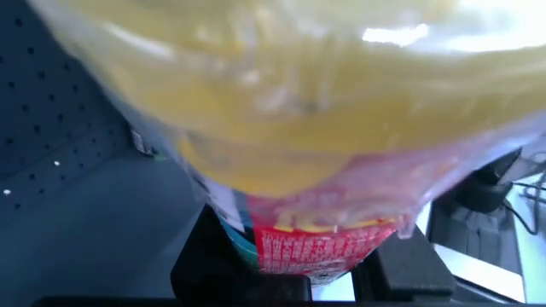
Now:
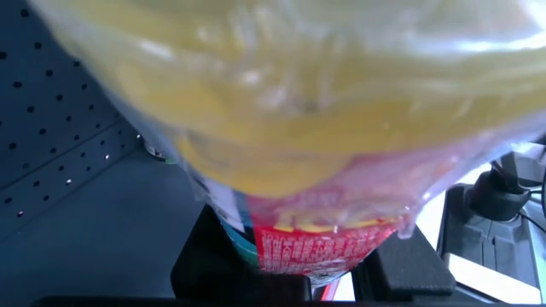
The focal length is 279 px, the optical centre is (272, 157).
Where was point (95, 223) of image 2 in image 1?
[86, 215]
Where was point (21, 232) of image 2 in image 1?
[17, 222]
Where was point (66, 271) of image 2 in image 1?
[58, 257]
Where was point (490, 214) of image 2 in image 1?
[475, 206]
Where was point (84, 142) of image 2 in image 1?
[76, 140]
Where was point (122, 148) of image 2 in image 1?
[113, 147]
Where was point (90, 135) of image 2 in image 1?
[82, 133]
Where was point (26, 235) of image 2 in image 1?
[21, 225]
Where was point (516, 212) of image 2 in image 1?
[500, 203]
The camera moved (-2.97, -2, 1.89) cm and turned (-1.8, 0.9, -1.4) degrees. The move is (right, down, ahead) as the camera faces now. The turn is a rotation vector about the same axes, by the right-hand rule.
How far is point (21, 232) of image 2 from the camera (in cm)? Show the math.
In image 1: (17, 222)
Lens distortion: small
Without the rotation = (17, 222) rotated by (1.8, -0.9, 1.4) degrees = (9, 207)
Shift in y = 207 − 232 = -25 px
Pixels from centre = 207 − 157 = 50 px
Depth = (focal length × move down − pixels from centre × move ahead) ÷ shift = (279 × (-2) − 50 × 1.89) ÷ (-25) = (-558 − 94.5) ÷ (-25) = -652.5 ÷ (-25) = 26.1 cm
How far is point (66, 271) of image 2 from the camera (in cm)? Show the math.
In image 1: (58, 257)
Lens distortion: small
Without the rotation = (58, 257) rotated by (1.8, -0.9, 1.4) degrees = (51, 243)
Shift in y = 243 − 271 = -28 px
Pixels from centre = 243 − 157 = 86 px
Depth = (focal length × move down − pixels from centre × move ahead) ÷ shift = (279 × (-2) − 86 × 1.89) ÷ (-28) = (-558 − 162.54) ÷ (-28) = -720.54 ÷ (-28) = 25.7 cm
